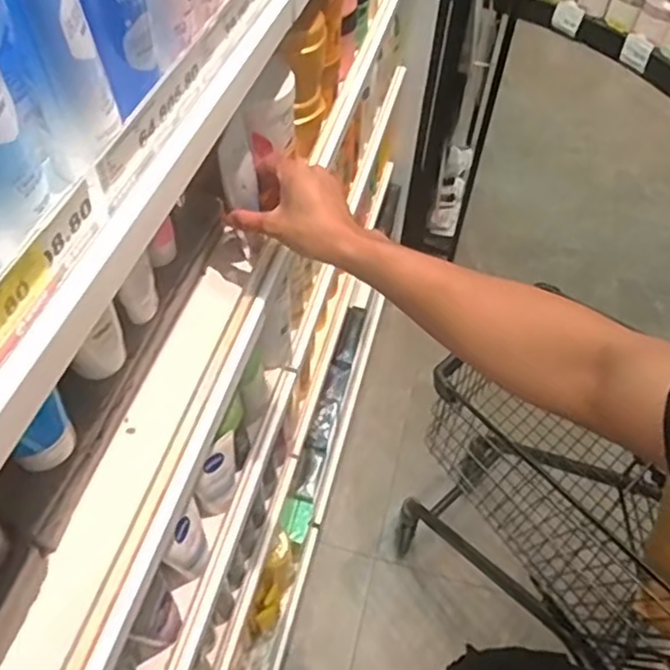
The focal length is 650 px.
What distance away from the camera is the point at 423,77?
1.738 meters

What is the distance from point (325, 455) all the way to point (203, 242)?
3.356 ft

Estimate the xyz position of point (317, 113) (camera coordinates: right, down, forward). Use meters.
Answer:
(-0.023, -0.297, 0.849)

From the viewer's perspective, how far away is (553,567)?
1286 mm

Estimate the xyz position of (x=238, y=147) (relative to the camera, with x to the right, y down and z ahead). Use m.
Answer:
(-0.098, -0.193, 0.656)

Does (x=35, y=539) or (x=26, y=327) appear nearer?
(x=26, y=327)

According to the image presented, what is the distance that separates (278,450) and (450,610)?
83.5 centimetres

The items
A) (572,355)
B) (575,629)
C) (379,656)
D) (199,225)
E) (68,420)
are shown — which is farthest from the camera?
(379,656)

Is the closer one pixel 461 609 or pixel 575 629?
pixel 575 629

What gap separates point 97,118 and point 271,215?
0.319m

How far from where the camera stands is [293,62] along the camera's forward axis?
712 mm

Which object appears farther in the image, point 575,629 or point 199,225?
point 575,629

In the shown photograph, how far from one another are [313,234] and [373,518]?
4.701 ft

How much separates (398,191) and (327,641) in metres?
1.297

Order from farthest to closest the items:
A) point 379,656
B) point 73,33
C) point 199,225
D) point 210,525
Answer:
point 379,656, point 210,525, point 199,225, point 73,33

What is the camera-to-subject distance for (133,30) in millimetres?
360

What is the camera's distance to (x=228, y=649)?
4.003ft

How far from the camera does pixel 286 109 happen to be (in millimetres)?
714

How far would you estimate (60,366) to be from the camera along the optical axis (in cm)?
34.9

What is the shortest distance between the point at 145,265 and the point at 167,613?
1.412ft

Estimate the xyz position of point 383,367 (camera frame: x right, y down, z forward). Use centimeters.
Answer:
(15.7, 9.8, 208.7)

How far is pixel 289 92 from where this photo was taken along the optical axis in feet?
2.318

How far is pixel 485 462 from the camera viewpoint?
135.7 cm
